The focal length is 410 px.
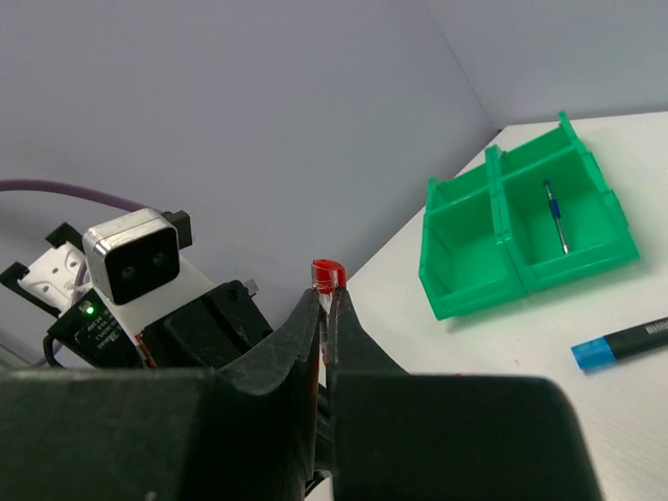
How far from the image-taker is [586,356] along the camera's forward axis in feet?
1.289

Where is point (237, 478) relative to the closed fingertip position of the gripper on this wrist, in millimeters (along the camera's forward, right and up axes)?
(-106, -5, -6)

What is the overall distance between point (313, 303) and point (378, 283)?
0.637 m

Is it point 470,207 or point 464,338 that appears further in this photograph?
point 470,207

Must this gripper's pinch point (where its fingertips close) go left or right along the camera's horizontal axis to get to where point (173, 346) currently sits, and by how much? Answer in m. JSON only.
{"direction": "left", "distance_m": 0.084}

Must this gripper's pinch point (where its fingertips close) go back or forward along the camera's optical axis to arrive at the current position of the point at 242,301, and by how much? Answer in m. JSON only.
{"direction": "forward", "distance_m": 0.090}

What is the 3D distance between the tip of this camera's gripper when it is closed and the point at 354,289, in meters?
0.649

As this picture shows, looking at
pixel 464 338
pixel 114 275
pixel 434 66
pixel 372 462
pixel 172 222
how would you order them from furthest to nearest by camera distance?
1. pixel 434 66
2. pixel 464 338
3. pixel 172 222
4. pixel 114 275
5. pixel 372 462

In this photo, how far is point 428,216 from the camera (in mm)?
646

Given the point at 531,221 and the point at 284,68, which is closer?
the point at 531,221

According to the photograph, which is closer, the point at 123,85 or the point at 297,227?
the point at 123,85

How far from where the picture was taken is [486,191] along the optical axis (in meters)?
0.598

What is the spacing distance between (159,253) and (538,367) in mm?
392

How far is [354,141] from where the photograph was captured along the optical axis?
83.3cm

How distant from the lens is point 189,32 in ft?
2.231

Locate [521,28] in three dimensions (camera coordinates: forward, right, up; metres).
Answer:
(0.704, 0.310, 0.380)

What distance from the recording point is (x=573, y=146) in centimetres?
53.7

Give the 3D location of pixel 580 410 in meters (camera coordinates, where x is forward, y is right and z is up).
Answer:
(0.373, 0.219, -0.150)

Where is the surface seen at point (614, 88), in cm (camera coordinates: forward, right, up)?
(65.3, 43.7, 25.7)

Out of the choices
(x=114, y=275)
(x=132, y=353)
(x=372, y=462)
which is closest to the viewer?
(x=372, y=462)

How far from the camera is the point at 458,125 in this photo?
920mm

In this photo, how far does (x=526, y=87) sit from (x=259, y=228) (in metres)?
0.589

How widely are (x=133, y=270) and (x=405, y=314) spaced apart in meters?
0.479

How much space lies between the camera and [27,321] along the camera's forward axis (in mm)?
649

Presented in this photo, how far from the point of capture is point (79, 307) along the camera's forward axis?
26.4 centimetres

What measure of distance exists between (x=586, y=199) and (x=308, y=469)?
59.9 centimetres

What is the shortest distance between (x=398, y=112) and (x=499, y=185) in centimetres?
35.6
